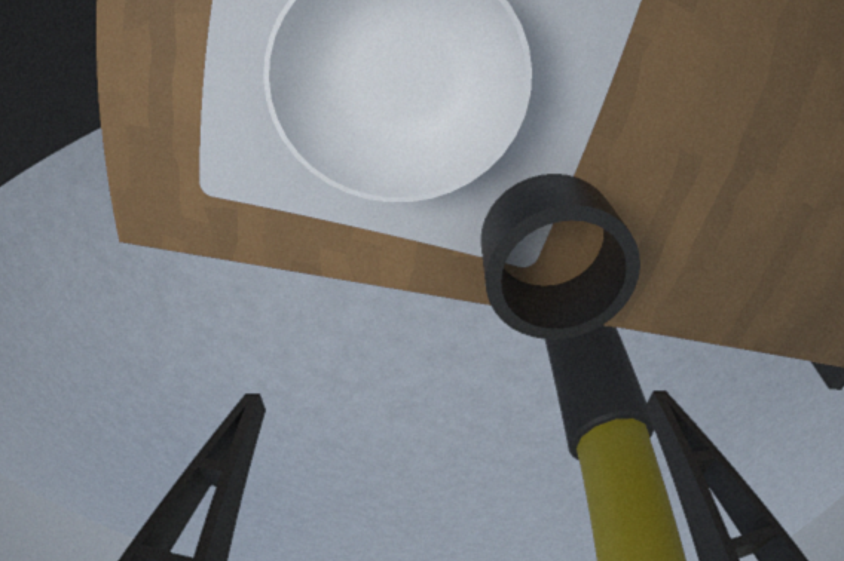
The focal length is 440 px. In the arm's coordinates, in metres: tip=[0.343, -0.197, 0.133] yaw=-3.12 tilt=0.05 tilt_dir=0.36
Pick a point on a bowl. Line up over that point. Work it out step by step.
Bowl: at (397, 74)
Going straight down, the gripper lands at: (456, 179)
Gap right in the image: about -0.034 m
Gap up in the image: about 0.052 m
Image right, in the arm's axes = (cos(yaw), sin(yaw)) = (cos(-3.12), sin(-3.12)) = (-1.000, -0.022)
Image up, in the arm's axes = (-sin(yaw), cos(yaw)) = (0.022, -1.000)
Move = gap right * image right + gap up * image up = -0.034 * (-1.000, -0.022) + 0.052 * (0.022, -1.000) = (0.035, -0.051) m
New position = tip + move = (0.343, -0.197) + (0.035, -0.051) = (0.378, -0.248) m
Length of the move = sqrt(0.035^2 + (-0.051)^2) = 0.062 m
Lined up already (within 0.02 m)? 0.062 >= 0.02, so no
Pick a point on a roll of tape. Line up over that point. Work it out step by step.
Roll of tape: at (568, 297)
Going straight down, the gripper lands at: (456, 179)
Gap right in the image: about 0.081 m
Gap up in the image: about -0.087 m
Image right, in the arm's axes = (cos(yaw), sin(yaw)) = (cos(-3.12), sin(-3.12)) = (-1.000, -0.022)
Image up, in the arm's axes = (-sin(yaw), cos(yaw)) = (0.022, -1.000)
Move = gap right * image right + gap up * image up = 0.081 * (-1.000, -0.022) + (-0.087) * (0.022, -1.000) = (-0.083, 0.085) m
New position = tip + move = (0.343, -0.197) + (-0.083, 0.085) = (0.260, -0.112) m
Length of the move = sqrt((-0.083)^2 + 0.085^2) = 0.119 m
Lined up already (within 0.02 m)? 0.119 >= 0.02, so no
